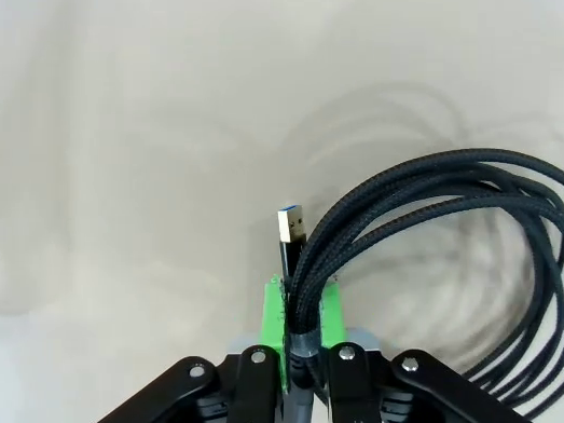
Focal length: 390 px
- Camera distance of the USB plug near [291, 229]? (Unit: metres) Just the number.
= 0.153
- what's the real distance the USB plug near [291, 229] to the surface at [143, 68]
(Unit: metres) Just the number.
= 0.093
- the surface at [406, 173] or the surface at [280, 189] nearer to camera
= surface at [406, 173]
